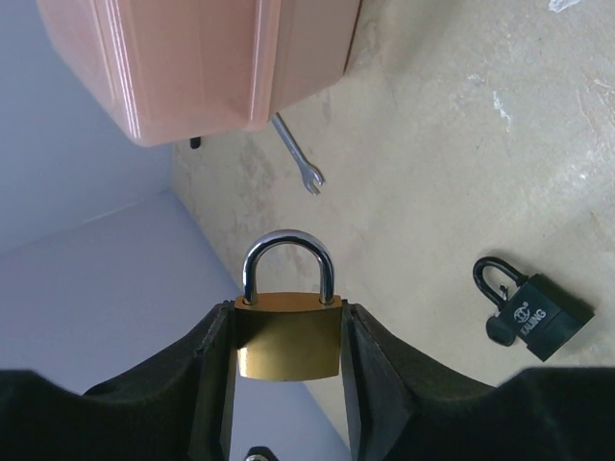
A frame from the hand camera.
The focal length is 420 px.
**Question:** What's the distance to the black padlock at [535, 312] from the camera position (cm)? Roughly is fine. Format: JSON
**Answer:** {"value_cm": 32}

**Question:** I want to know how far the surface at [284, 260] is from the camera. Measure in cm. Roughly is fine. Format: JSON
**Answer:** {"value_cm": 67}

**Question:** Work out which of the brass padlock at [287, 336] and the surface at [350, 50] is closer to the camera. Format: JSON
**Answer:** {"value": "brass padlock at [287, 336]"}

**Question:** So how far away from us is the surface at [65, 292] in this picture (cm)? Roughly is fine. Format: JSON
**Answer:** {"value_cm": 82}

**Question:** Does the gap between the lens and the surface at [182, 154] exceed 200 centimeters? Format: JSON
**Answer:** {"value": false}

